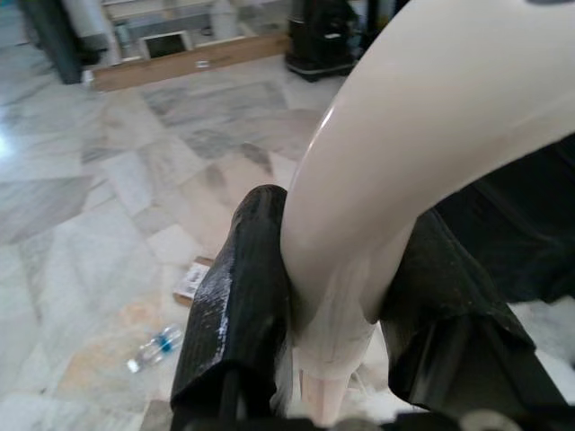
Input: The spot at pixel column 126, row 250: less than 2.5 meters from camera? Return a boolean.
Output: True
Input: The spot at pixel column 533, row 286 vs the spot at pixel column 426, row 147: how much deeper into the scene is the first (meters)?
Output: 0.781 meters.
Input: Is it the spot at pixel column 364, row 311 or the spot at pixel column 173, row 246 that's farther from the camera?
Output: The spot at pixel column 173, row 246.
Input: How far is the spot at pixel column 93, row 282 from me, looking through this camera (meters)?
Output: 0.985 meters.
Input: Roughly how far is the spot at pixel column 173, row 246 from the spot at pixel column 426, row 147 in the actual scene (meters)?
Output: 1.061 meters.
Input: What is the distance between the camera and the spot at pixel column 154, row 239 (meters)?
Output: 1.086 meters.
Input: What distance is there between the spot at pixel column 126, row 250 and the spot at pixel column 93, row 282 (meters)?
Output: 0.122 meters.
